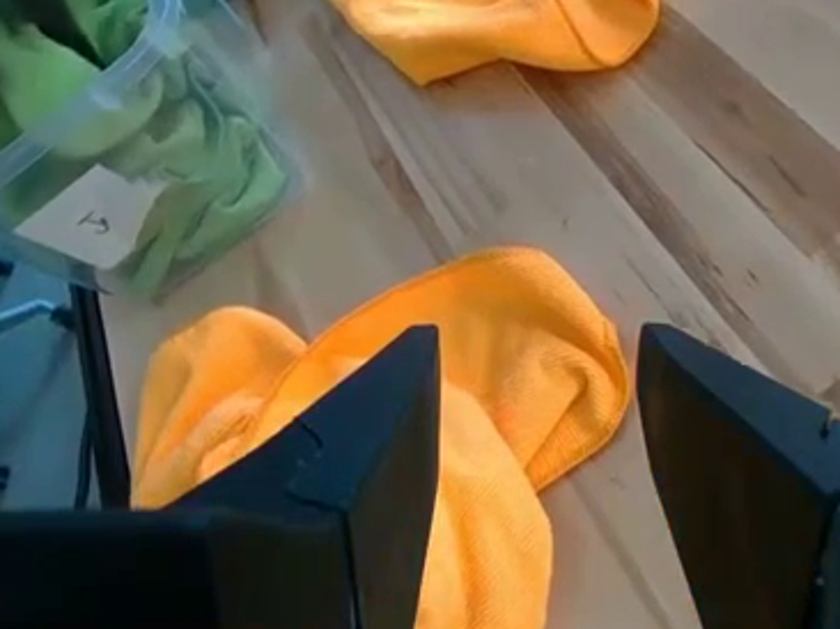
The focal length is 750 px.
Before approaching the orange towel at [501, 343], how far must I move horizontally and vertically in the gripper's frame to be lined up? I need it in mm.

1 millimeter to the left, then 119 millimeters down.

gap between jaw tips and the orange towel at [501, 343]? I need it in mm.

Approximately 247 millimeters.

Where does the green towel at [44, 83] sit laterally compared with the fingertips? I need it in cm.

22.3 centimeters to the left.

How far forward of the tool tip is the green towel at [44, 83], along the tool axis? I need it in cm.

Approximately 26.5 centimeters.

